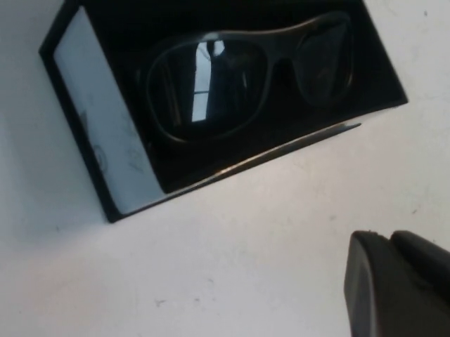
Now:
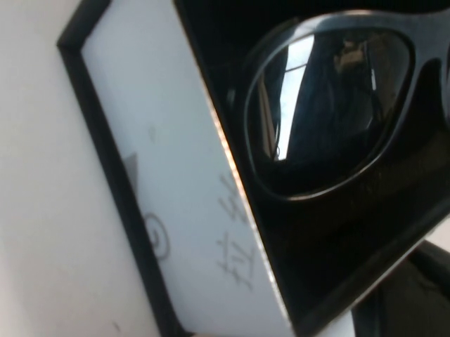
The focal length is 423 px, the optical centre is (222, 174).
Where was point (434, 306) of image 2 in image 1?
on the gripper
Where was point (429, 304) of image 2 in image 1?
on the gripper
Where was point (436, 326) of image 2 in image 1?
on the gripper
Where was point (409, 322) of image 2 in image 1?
on the gripper
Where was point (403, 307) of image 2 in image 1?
on the gripper
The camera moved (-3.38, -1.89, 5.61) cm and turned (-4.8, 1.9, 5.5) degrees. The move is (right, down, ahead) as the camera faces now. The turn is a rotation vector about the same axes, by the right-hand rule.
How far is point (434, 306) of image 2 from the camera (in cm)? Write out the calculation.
In image 1: it moves with the camera, so can't triangulate
Estimated depth ≈ 7.3 cm
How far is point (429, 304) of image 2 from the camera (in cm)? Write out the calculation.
In image 1: it moves with the camera, so can't triangulate
Estimated depth ≈ 7.3 cm
